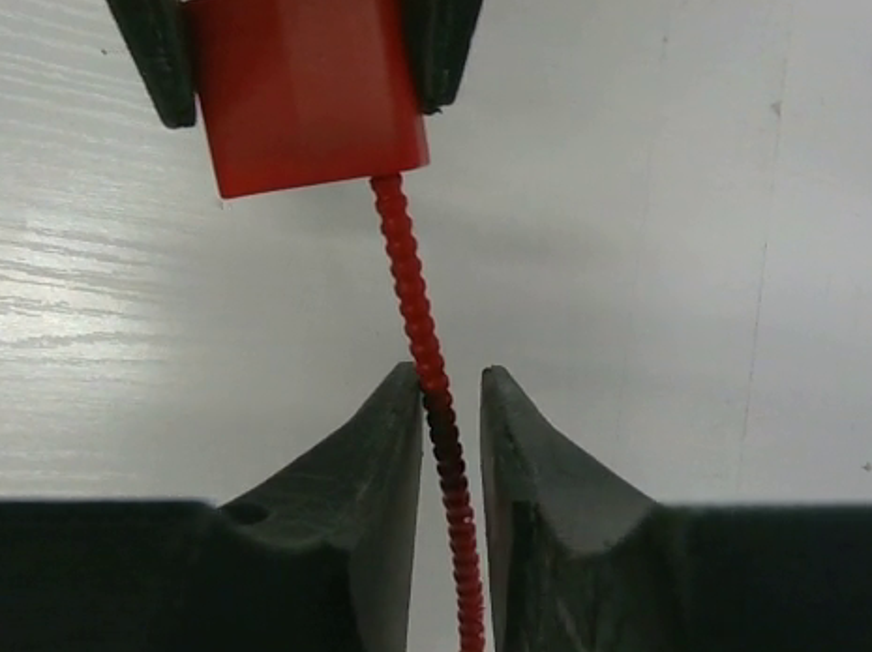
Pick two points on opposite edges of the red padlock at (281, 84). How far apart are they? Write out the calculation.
True span ≈ 3.1 cm
Edges: (201, 97), (408, 64)
Span in the image = √((408 − 201)² + (97 − 64)²) = 210 px
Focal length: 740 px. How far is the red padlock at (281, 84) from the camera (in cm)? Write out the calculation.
Distance from the camera = focal length × true span / span in the image = 740 × 3.1 / 210 = 10.9 cm
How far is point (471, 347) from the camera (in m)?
0.208
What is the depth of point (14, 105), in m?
0.172
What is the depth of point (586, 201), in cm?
22.0
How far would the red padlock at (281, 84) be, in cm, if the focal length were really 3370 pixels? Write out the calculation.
Distance from the camera = focal length × true span / span in the image = 3370 × 3.1 / 210 = 49.7 cm
